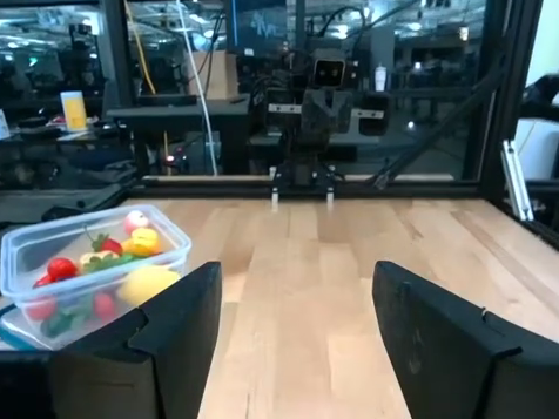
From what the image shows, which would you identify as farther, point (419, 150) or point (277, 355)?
point (419, 150)

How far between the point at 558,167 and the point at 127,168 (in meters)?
3.411

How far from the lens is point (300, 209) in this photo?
693 mm

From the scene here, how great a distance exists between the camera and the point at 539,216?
73.5 cm

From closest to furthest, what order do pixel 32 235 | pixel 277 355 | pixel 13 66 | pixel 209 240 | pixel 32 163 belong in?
pixel 277 355 → pixel 32 235 → pixel 209 240 → pixel 13 66 → pixel 32 163

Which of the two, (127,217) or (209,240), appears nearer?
(127,217)

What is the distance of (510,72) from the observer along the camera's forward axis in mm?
652

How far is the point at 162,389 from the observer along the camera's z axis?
63 mm

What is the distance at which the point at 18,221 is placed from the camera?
2799mm

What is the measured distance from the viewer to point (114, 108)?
1.128m

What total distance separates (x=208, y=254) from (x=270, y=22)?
67.0 centimetres

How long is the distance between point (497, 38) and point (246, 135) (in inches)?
24.49

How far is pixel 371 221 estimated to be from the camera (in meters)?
0.634

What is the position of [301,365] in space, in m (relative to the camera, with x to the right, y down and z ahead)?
(0.018, 0.134, 0.324)

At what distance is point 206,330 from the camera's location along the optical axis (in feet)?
0.289

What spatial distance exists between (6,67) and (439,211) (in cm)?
365.0

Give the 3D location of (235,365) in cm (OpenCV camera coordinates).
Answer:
(-3.8, 13.4, 32.4)

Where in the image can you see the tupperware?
(93, 271)
